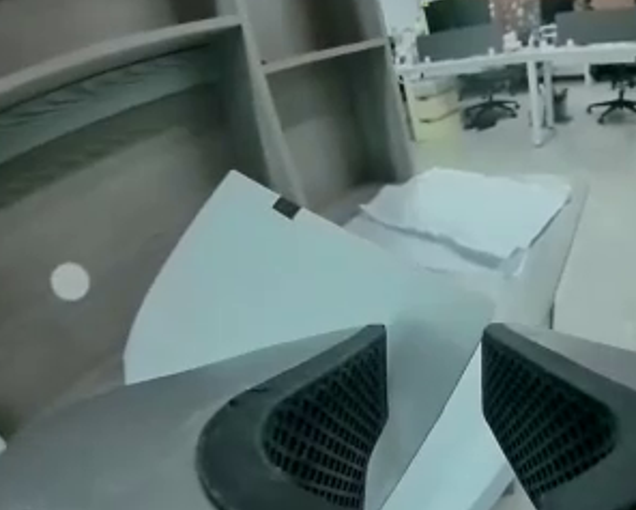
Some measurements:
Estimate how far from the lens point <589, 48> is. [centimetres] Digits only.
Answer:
128.9
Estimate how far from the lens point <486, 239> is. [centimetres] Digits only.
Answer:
38.5
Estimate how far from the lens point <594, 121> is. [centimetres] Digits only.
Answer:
198.0
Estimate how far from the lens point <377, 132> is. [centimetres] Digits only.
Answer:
60.5
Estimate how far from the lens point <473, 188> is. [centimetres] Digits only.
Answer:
49.6
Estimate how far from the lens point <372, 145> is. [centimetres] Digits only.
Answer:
63.2
